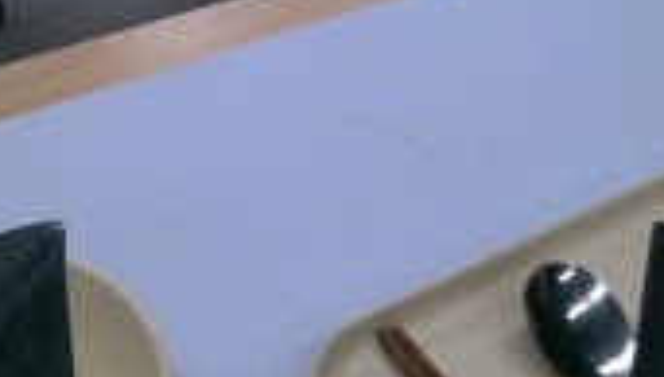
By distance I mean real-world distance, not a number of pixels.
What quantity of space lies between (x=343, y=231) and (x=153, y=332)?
0.476ft

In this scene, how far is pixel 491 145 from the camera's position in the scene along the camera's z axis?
382 mm

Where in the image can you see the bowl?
[110, 347]

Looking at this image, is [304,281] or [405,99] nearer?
[304,281]

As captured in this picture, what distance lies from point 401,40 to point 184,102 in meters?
0.126

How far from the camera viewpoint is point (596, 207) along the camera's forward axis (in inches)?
12.85

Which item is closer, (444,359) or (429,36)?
(444,359)

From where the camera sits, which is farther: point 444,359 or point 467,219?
point 467,219

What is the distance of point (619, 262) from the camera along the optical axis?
1.041 feet

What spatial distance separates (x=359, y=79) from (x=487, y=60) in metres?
0.069

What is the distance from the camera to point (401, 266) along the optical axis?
31.7 centimetres

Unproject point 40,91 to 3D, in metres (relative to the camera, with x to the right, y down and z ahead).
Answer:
(-0.163, -0.054, 0.461)

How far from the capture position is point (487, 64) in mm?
443

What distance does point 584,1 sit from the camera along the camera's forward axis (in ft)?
1.644

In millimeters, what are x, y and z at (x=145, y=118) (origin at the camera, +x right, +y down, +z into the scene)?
(-90, -33, 399)

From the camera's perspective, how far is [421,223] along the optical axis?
0.338 m

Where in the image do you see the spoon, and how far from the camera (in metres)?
(572, 312), 0.272 metres

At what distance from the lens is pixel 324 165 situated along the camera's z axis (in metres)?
0.369

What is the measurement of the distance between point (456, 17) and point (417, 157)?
0.461ft
